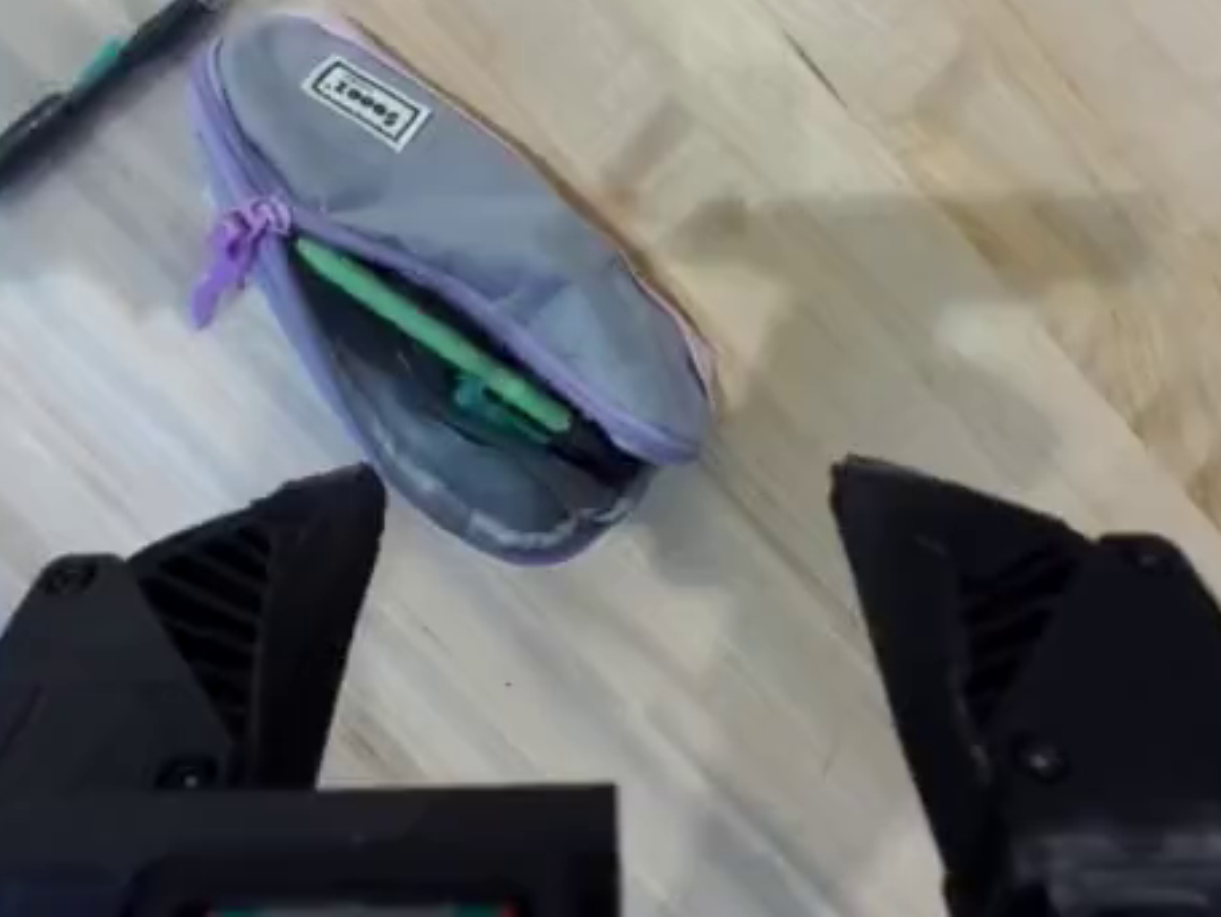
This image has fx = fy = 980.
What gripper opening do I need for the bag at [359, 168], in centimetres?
10.6 centimetres
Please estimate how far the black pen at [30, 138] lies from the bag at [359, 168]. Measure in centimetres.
17.3 centimetres
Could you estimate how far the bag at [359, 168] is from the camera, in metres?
0.320 metres
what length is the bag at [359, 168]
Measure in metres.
0.200 metres
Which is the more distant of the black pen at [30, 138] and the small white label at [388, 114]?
the black pen
